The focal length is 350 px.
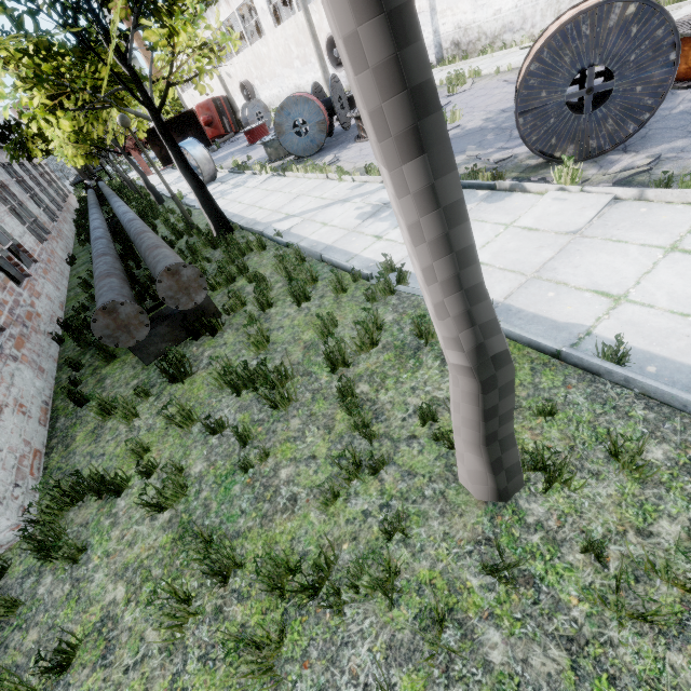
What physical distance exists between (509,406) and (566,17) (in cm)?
649

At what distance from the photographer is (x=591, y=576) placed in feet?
7.11

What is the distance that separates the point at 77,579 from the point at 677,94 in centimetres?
1199

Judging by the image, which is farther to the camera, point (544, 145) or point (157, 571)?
point (544, 145)

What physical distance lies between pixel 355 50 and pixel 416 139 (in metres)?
0.31

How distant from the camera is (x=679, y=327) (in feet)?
10.4

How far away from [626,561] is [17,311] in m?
10.7

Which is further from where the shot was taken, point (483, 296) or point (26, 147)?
point (26, 147)

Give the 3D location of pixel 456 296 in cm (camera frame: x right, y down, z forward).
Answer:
(52, -23, 163)

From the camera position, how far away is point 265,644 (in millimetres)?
2498

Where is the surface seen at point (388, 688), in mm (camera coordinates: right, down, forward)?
(261, 2097, 2113)

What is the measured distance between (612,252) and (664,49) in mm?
3327

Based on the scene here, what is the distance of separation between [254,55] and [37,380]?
38366 millimetres

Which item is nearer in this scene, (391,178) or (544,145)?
(391,178)

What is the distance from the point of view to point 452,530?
103 inches

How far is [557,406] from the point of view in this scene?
3.03m

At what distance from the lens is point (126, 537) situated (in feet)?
11.8

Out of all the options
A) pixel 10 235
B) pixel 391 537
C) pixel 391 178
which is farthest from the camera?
pixel 10 235

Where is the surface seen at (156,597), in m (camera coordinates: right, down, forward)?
(-1.43, 1.90, 2.61)

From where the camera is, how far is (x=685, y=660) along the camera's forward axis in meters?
1.81

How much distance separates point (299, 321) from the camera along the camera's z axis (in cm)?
544

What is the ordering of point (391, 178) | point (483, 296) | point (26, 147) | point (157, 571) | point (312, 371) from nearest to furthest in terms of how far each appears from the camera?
1. point (391, 178)
2. point (483, 296)
3. point (157, 571)
4. point (312, 371)
5. point (26, 147)

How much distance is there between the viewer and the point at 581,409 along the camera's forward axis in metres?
2.94
